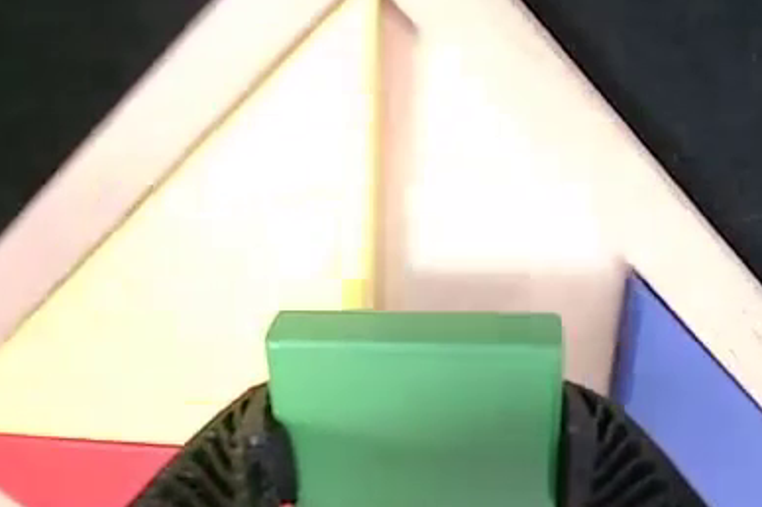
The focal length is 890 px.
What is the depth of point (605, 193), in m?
0.12
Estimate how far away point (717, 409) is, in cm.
13.8
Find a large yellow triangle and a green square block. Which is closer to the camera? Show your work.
Large yellow triangle: pixel (146, 340), depth ≈ 13.7 cm
Green square block: pixel (421, 417), depth ≈ 11.3 cm
Depths: 11.3 < 13.7
Closer: green square block
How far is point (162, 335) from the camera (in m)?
0.14
